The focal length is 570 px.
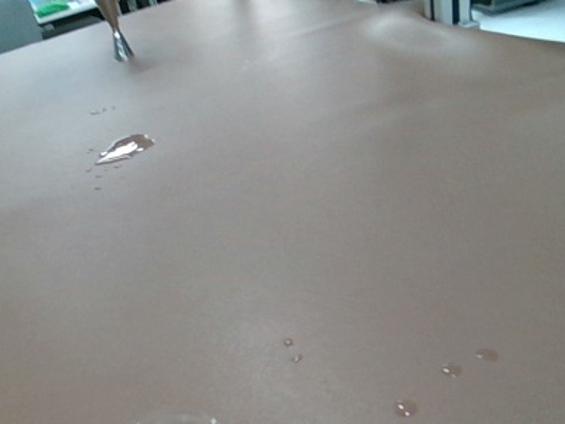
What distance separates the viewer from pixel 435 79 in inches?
24.12

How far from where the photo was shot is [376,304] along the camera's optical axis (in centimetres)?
31.4

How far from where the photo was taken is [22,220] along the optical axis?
0.517 metres

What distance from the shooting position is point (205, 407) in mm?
268

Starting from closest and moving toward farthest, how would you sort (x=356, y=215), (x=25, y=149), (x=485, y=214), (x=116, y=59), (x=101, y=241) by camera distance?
(x=485, y=214), (x=356, y=215), (x=101, y=241), (x=25, y=149), (x=116, y=59)

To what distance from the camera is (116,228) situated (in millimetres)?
461

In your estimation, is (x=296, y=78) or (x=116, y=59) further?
(x=116, y=59)

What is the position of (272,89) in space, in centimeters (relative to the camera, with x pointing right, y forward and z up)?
(-1.3, 70.8, 14.7)

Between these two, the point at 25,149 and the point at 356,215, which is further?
the point at 25,149

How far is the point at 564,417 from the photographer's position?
231 millimetres

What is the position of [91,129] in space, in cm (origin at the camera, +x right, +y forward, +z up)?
(-25.2, 73.7, 11.0)

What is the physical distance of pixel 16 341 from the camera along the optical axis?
0.346 m

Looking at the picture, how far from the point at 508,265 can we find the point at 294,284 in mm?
118

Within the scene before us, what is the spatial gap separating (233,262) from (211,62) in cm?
59.9

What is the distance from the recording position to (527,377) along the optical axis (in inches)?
9.93

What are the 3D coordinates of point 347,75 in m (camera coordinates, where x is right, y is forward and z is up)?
(0.074, 0.693, 0.159)

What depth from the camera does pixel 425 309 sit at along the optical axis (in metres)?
0.304

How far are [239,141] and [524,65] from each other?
11.28 inches

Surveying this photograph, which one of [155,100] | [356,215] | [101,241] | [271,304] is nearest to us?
[271,304]

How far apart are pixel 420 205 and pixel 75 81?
82.5 cm

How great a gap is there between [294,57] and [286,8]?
41.0 centimetres

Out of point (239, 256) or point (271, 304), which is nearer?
point (271, 304)

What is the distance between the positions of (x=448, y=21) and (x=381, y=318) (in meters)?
0.554
